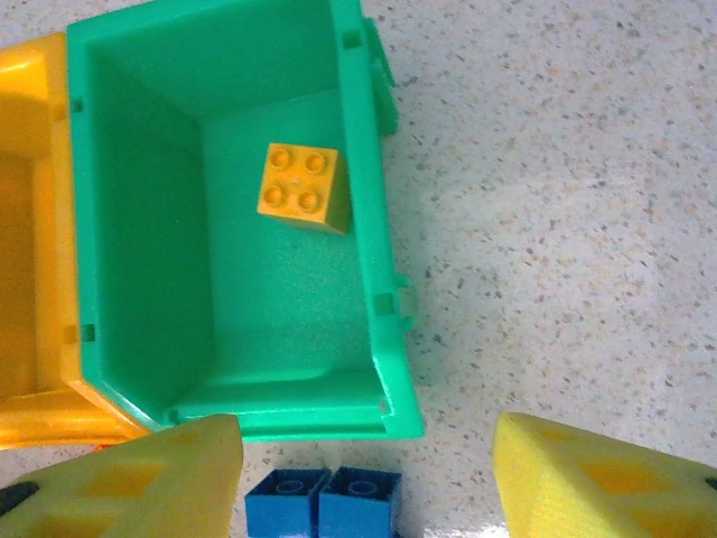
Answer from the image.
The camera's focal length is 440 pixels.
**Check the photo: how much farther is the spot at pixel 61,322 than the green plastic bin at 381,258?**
3 cm

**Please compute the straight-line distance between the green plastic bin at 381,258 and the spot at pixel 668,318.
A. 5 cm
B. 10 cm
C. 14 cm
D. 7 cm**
C

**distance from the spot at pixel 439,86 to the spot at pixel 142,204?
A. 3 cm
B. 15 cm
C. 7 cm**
B

